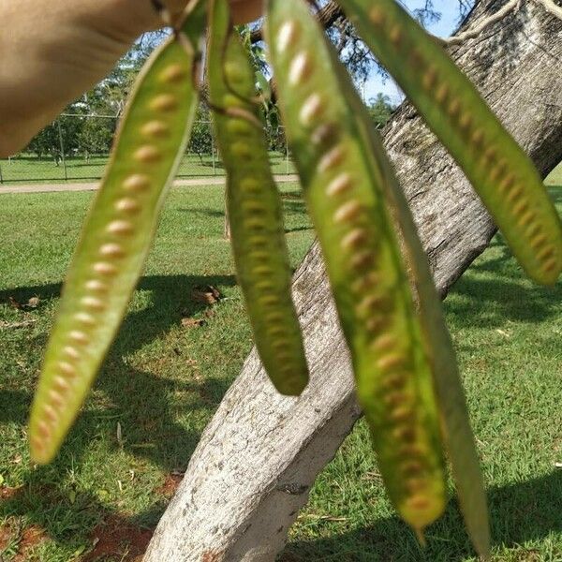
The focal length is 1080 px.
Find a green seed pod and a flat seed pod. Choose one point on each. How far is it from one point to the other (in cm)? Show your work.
Green seed pod: pixel (115, 235), depth ≈ 33.7 cm
Flat seed pod: pixel (433, 348), depth ≈ 29.9 cm
Gap across the image ≈ 10.0 cm
Depth gap = 33.7 - 29.9 = 3.8 cm
Distance = √(gap across the image² + depth gap²) = √(10.0² + 3.8²) = 10.7 cm
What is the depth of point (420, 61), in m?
0.326
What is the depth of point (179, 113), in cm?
33.0
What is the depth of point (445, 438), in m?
0.303
